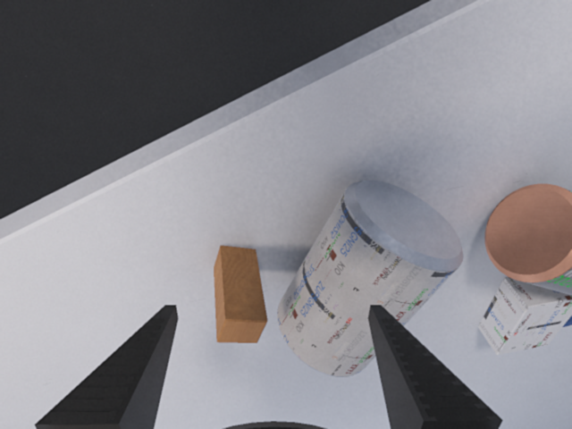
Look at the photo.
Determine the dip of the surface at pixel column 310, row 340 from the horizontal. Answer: 48°
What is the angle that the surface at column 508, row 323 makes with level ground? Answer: 90°
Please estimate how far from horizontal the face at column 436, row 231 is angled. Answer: 90°
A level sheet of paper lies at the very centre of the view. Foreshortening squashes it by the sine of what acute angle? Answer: 49°
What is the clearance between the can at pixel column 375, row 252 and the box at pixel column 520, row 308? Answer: 136 mm
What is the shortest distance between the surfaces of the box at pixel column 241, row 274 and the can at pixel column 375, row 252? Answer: 21 mm
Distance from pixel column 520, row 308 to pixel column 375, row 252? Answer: 215 mm
